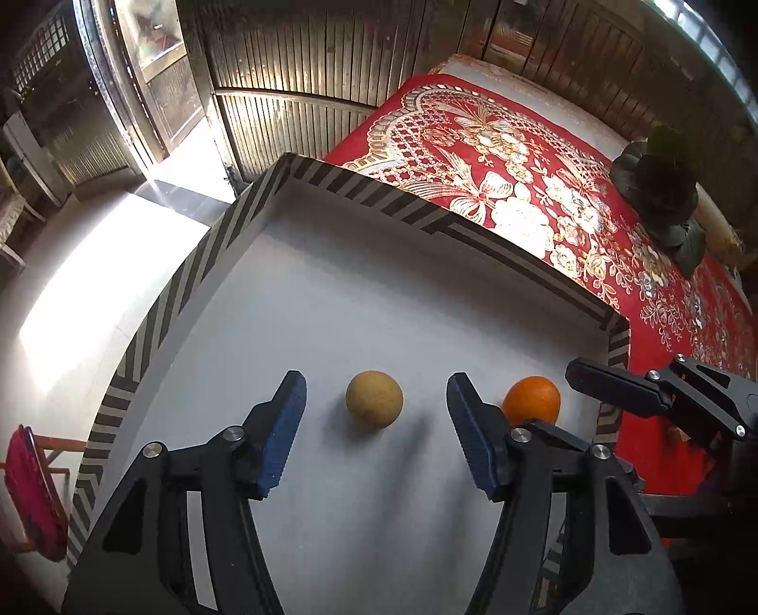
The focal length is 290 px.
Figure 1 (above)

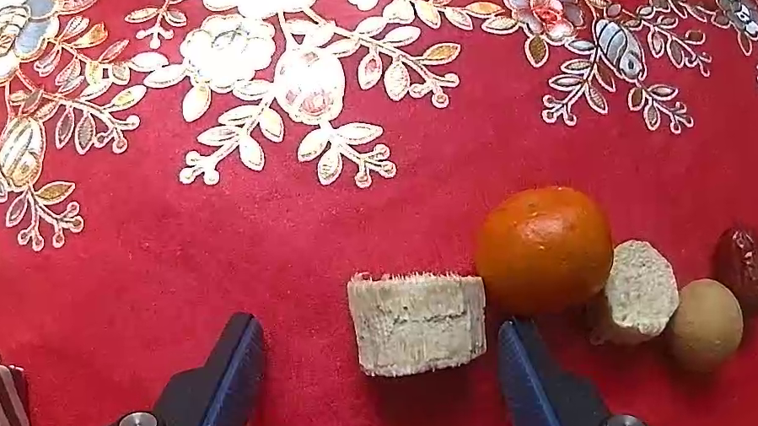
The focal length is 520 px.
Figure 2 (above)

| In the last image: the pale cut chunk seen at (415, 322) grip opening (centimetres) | 2.8 |
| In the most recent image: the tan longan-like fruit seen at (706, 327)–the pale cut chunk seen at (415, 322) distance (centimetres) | 8.1 |
